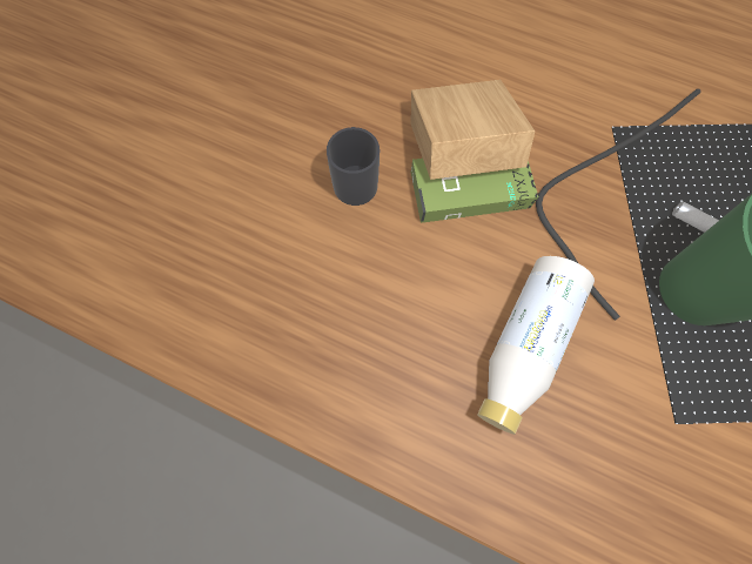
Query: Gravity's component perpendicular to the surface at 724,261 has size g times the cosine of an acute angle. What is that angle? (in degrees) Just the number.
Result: 83
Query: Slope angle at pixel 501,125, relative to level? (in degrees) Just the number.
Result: 23
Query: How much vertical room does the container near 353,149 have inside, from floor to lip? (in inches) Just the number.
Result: 2.1
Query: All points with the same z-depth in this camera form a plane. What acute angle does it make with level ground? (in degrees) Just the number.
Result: 18
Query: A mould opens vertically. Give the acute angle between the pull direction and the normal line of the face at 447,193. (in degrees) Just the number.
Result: 0
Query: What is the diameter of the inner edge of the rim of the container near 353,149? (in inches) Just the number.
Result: 1.5
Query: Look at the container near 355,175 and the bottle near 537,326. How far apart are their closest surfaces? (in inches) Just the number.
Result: 6.0
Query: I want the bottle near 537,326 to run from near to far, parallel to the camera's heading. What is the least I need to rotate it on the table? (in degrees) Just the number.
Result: 27
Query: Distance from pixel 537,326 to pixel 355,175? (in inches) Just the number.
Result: 7.2
